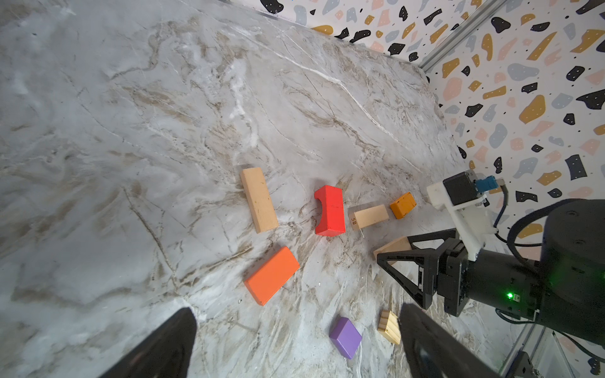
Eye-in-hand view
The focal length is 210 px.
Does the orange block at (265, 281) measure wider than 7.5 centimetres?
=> no
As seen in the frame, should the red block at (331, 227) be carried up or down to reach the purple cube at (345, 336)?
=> down
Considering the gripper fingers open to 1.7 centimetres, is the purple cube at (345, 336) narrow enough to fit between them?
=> no
